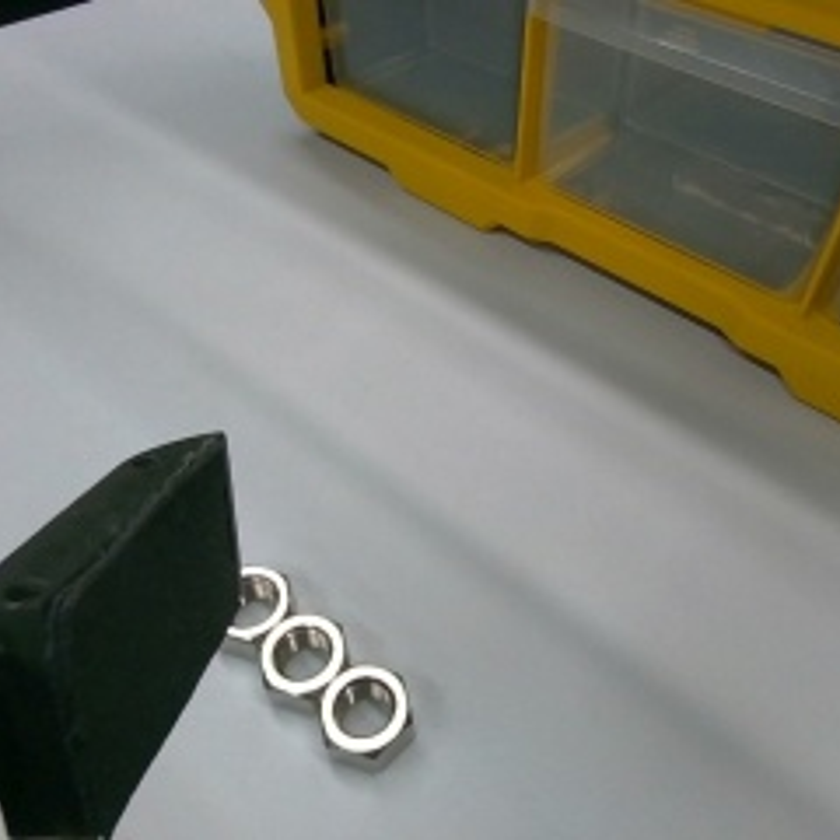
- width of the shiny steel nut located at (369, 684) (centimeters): 2.1
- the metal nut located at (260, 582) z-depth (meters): 0.202
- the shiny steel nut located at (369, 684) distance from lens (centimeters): 18.4
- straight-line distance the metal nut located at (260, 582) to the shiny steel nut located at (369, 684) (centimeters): 4.2
